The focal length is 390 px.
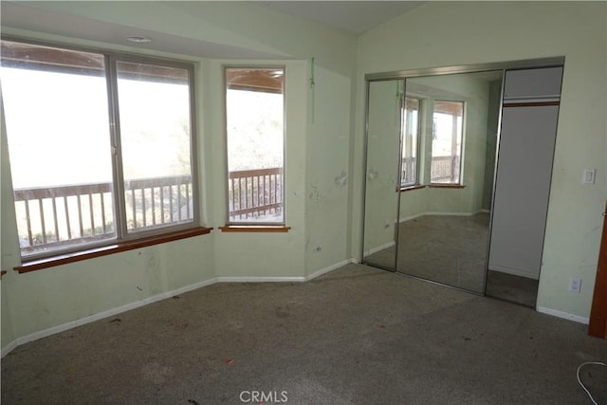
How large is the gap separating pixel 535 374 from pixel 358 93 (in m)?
2.95

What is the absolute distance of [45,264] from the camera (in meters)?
2.76

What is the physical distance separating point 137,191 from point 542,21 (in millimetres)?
3513

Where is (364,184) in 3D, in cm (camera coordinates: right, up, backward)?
(67, 20, -434)

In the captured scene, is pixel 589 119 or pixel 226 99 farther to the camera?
pixel 226 99

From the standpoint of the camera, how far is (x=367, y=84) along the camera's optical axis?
414 centimetres

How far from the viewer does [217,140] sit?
3668 mm

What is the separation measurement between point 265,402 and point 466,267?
8.12 feet

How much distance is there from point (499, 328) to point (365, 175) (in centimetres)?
199

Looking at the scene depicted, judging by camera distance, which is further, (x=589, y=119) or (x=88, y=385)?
(x=589, y=119)

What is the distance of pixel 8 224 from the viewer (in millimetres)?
2596

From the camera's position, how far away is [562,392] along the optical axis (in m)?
2.30

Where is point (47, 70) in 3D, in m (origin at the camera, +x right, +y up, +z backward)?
(-1.80, 0.93, -2.78)

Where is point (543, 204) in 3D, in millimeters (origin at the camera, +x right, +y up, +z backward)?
(2283, -18, -3740)

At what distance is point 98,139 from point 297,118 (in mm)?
1688

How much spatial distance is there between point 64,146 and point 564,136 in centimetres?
378

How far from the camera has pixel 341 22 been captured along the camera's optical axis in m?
3.69

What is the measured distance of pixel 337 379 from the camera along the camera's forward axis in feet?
7.85

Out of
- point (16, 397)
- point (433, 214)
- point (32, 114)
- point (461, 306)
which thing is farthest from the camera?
point (433, 214)

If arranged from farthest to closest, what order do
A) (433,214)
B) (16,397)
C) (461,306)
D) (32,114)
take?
1. (433,214)
2. (461,306)
3. (32,114)
4. (16,397)

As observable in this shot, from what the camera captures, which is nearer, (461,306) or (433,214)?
(461,306)

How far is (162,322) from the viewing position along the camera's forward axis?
10.0ft

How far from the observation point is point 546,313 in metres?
3.27
